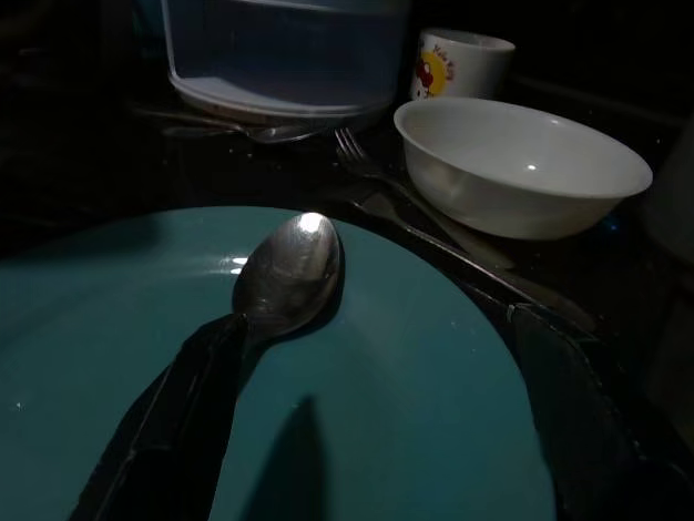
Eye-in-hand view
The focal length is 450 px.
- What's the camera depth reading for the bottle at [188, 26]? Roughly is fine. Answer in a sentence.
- This image doesn't seem to have a bottle in it.
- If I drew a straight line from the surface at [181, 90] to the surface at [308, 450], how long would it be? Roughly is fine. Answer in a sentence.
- They're about 0.36 meters apart.
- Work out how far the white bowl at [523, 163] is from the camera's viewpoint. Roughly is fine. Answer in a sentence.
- It's about 0.32 meters away.
